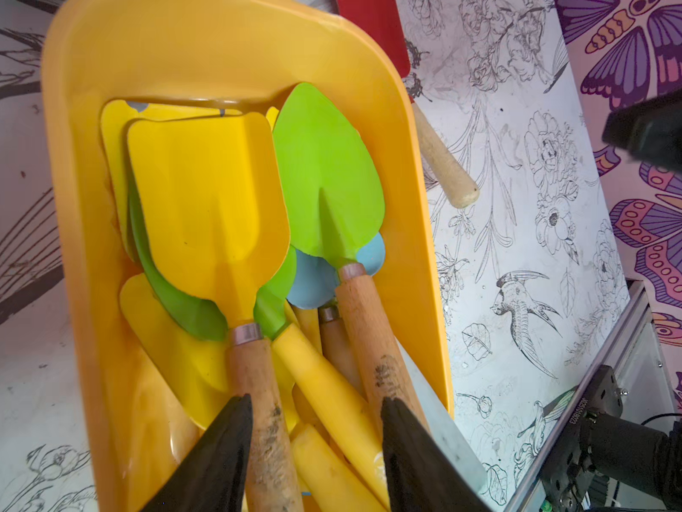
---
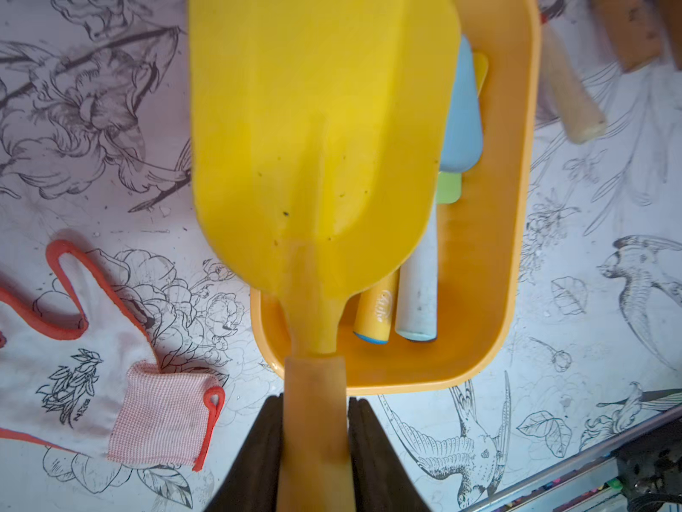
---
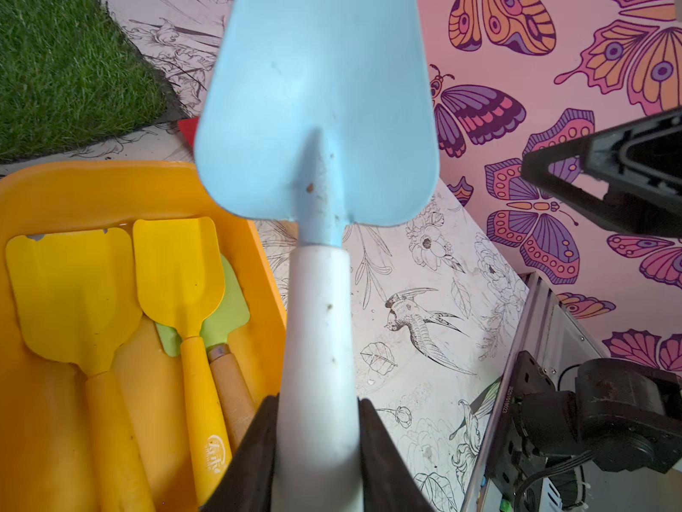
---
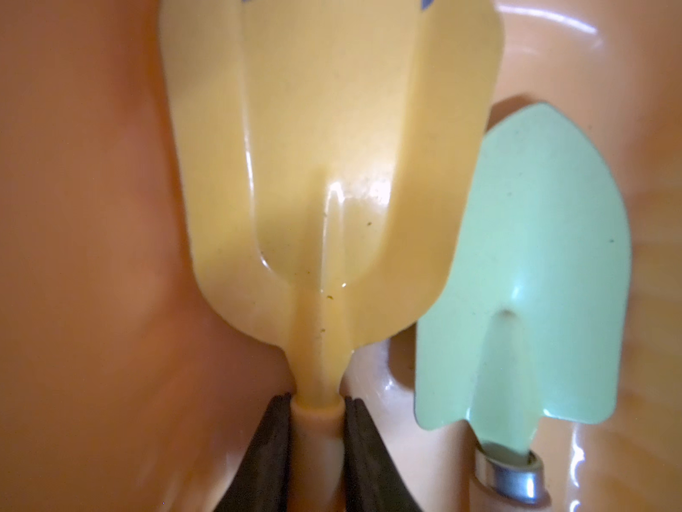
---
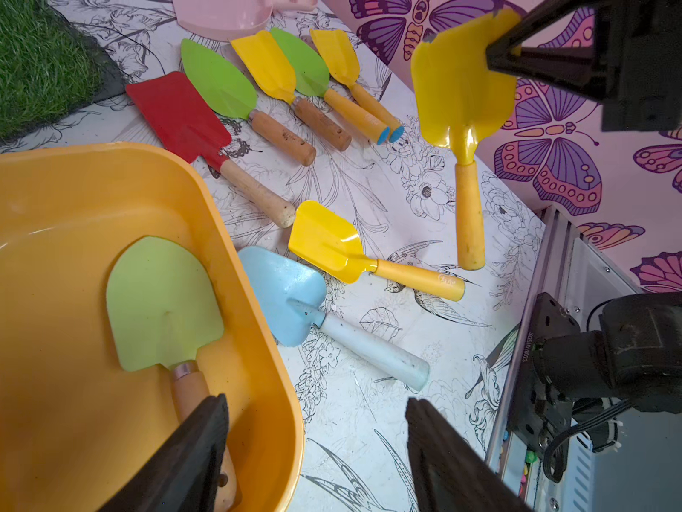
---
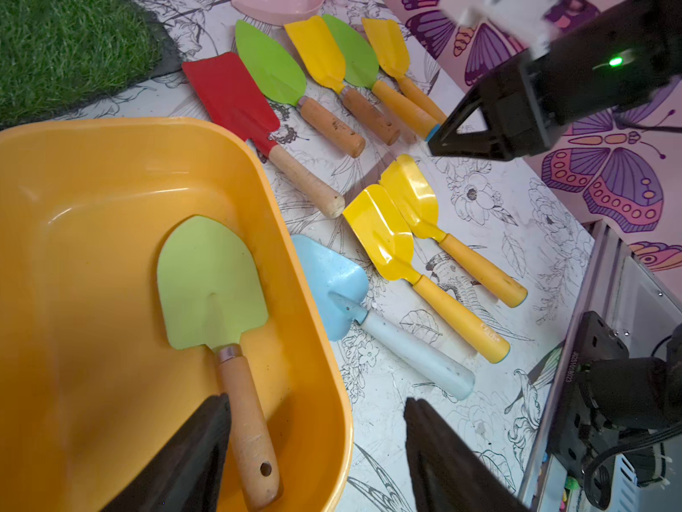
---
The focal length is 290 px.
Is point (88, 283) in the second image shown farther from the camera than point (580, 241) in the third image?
No.
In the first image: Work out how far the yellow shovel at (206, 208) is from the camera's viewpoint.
5.5 inches.
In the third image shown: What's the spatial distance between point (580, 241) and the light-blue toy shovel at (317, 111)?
24.3 inches.
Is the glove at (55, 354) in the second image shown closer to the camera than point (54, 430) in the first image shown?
No.
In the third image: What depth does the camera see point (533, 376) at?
17.4 inches.
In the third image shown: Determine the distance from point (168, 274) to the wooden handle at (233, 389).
3.9 inches.
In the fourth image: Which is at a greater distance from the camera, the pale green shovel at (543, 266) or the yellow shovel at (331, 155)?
The pale green shovel.
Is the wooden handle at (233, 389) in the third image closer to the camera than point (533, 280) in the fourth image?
No.
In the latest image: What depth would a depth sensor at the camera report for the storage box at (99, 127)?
6.4 inches.
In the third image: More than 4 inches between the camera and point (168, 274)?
Yes.
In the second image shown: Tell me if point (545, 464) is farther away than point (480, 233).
Yes.
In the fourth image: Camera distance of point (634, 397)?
3.9 inches.
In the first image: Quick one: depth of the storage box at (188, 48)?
5.0 inches.
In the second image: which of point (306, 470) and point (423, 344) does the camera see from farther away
Point (423, 344).
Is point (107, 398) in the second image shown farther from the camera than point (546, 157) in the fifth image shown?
No.
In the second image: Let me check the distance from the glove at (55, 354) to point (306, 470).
8.4 inches.
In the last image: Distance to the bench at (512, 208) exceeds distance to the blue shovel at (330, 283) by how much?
6.6 inches.
